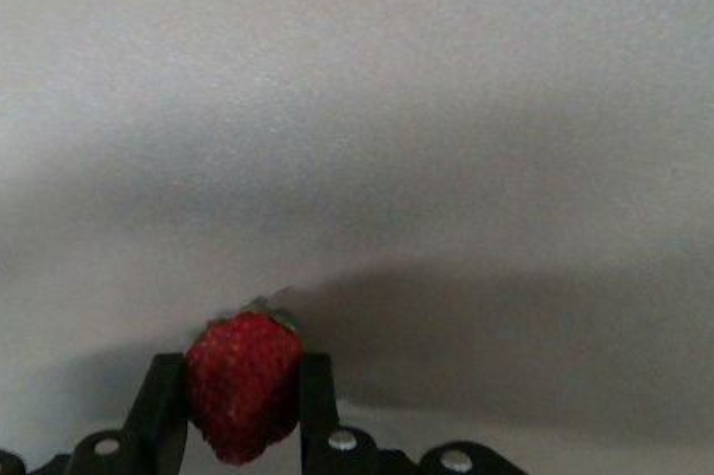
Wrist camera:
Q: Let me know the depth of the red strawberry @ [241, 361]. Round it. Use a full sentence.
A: Along the camera's viewing axis, the red strawberry @ [241, 361] is 6 in out.
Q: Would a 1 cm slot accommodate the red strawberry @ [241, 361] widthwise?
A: No.
